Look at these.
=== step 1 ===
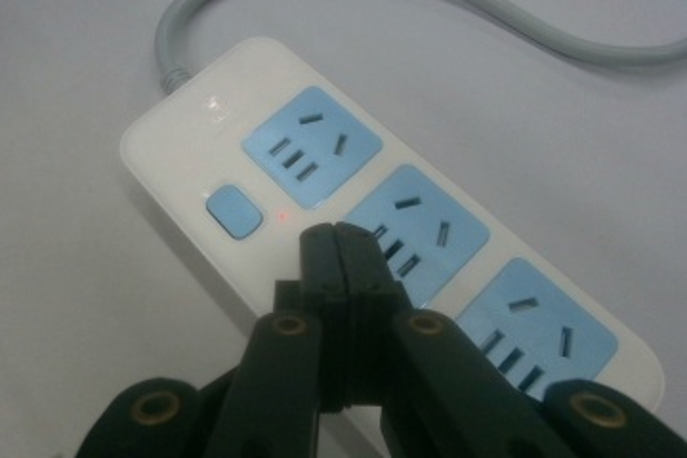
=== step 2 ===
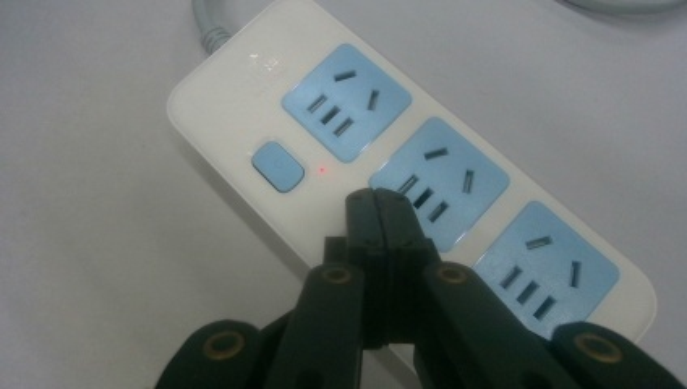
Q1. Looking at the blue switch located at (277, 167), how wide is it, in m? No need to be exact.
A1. 0.01 meters

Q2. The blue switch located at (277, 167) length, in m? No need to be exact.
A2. 0.02 meters

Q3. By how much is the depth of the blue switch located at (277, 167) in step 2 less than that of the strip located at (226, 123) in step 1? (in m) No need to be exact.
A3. 0.02 meters

